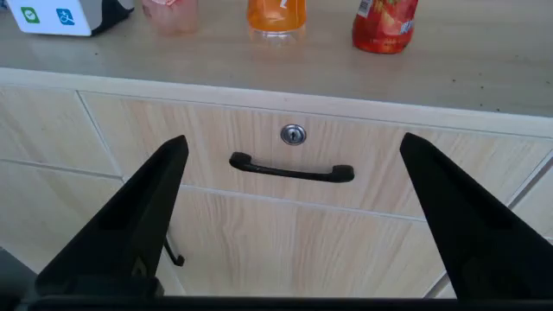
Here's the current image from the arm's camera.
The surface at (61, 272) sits 6 cm from the camera.
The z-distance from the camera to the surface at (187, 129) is 22 cm.
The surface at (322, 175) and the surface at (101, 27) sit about 27 cm from each other.
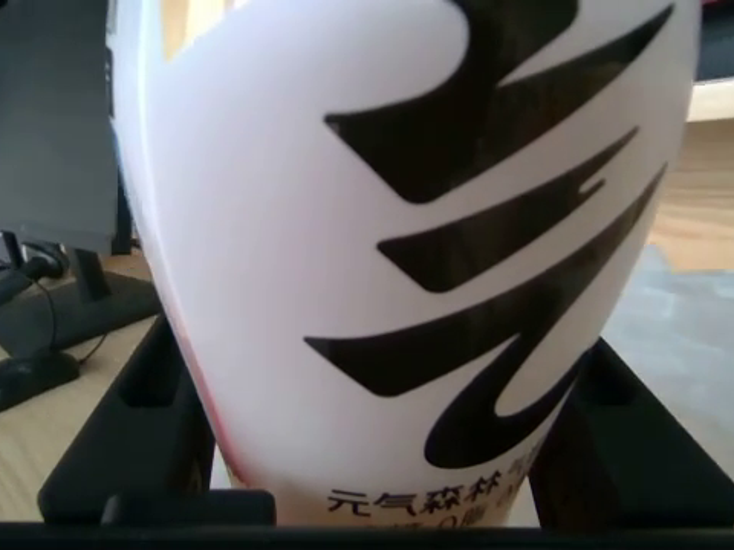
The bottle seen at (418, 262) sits 5 cm from the camera.
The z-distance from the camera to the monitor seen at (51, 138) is 46 cm.
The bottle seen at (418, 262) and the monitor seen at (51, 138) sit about 54 cm from each other.
